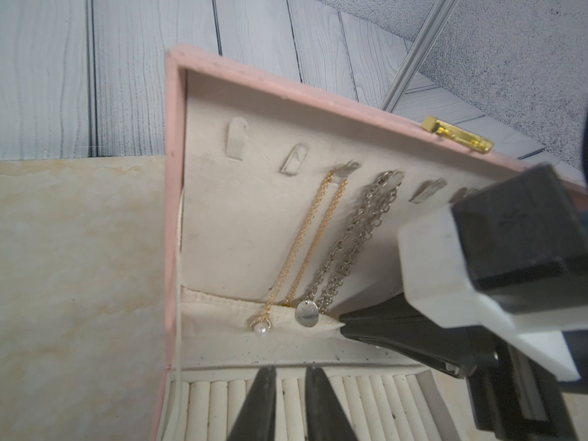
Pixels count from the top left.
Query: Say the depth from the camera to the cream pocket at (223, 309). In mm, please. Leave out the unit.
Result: 158
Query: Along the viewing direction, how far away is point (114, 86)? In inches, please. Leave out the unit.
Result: 12.7
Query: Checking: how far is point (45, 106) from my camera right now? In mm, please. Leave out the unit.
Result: 292
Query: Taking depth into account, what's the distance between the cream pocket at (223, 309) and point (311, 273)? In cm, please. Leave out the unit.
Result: 6.2
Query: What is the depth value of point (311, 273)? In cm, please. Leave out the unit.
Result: 15.7
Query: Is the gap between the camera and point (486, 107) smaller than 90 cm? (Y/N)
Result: Y
